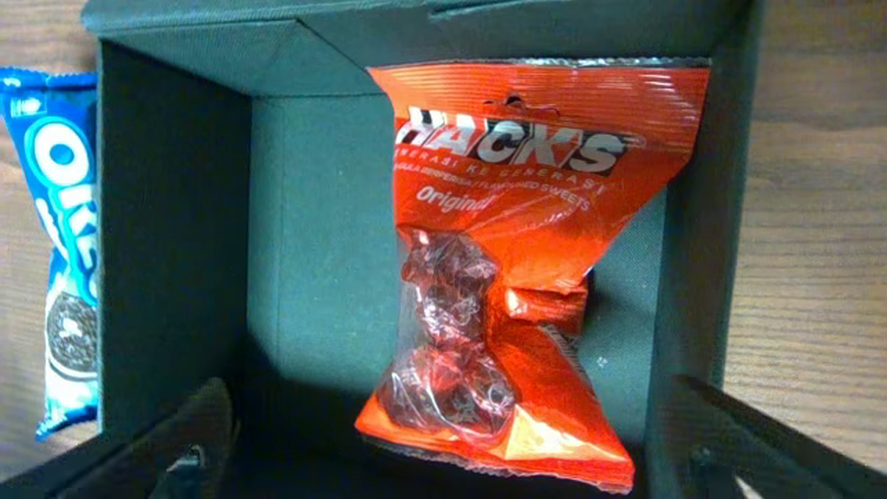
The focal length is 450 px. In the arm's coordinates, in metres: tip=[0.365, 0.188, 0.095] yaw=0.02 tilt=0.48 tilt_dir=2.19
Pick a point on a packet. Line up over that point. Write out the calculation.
Packet: pixel (513, 277)
Where the gripper would land: (485, 351)
Offset right in the picture ≈ 0.007 m
Offset up in the picture ≈ 0.023 m
Picture right, in the arm's axes = (cos(yaw), sin(yaw)) = (cos(0.02), sin(0.02)) = (1.000, 0.020)
Picture up, in the arm's axes = (-sin(yaw), cos(yaw)) = (-0.020, 1.000)
Move = offset right × picture right + offset up × picture up = 0.007 × (1.000, 0.020) + 0.023 × (-0.020, 1.000) = (0.007, 0.023) m
Goal = tip + move = (0.365, 0.188) + (0.007, 0.023) = (0.372, 0.211) m
Length of the move = √(0.007² + 0.023²) = 0.024 m
Lined up to begin with (within 0.02 m)? 0.024 ≥ 0.02, so no
